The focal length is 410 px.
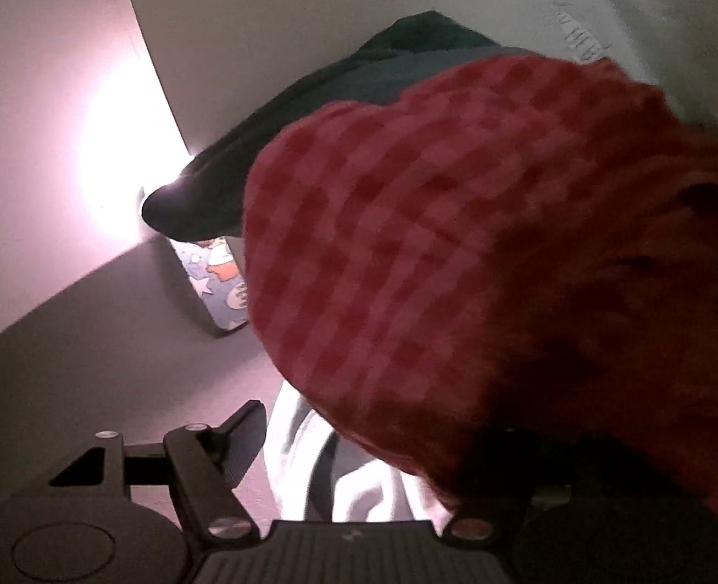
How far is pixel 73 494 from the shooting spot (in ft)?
0.190

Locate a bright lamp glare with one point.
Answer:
(115, 154)

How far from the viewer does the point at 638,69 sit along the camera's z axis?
0.883 feet

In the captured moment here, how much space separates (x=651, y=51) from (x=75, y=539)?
0.447m

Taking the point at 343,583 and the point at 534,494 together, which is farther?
the point at 534,494

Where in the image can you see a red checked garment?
(462, 241)

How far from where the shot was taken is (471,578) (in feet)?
0.151

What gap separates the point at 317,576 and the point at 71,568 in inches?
1.50

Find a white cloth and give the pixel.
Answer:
(307, 467)

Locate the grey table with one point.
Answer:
(93, 352)

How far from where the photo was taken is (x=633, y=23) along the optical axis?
9.77 inches

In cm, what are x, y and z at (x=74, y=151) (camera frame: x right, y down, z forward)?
(-31.8, -16.0, 36.0)

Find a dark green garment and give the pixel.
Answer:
(351, 76)

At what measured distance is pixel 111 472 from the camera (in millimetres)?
72

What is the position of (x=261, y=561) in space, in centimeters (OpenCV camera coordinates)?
(-1.4, 3.9, 5.0)

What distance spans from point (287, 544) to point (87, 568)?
0.033m

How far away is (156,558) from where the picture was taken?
0.153 feet

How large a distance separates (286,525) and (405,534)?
0.76 inches

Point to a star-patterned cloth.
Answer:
[219, 286]

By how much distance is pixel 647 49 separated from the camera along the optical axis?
25.1 cm

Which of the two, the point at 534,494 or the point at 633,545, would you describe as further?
the point at 534,494

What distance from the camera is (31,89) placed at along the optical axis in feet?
1.013
